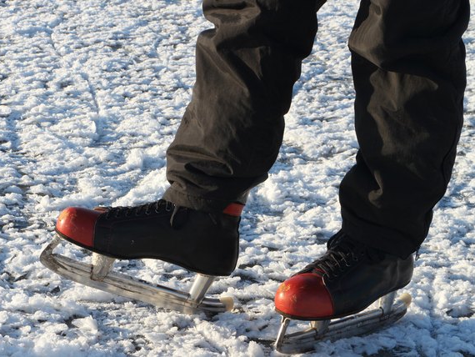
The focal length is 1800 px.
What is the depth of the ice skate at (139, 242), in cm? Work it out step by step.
Opposite edges: (46, 245), (235, 266)
Physical size ≈ 30.1 cm
Apparent size = √((235 − 46)² + (266 − 245)²) = 190 px
Depth = focal length × physical size / apparent size = 1800 × 30.1 / 190 = 285.2 cm
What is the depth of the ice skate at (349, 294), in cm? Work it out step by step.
Opposite edges: (274, 301), (414, 260)
Physical size ≈ 22.6 cm
Apparent size = √((414 − 274)² + (301 − 260)²) = 146 px
Depth = focal length × physical size / apparent size = 1800 × 22.6 / 146 = 278.6 cm
